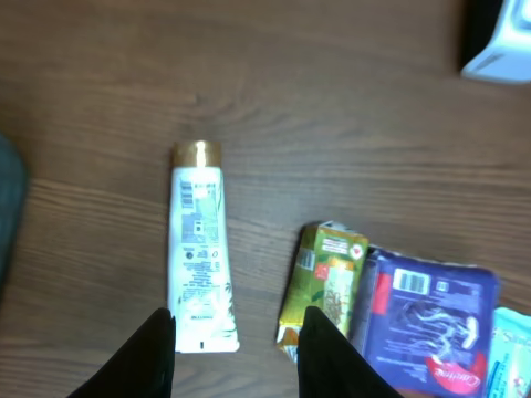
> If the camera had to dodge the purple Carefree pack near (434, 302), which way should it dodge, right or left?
Left.
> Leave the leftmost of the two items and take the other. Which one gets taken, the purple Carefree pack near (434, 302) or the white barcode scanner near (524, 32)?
The white barcode scanner.
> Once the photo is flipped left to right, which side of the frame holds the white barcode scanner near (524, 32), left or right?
Left.
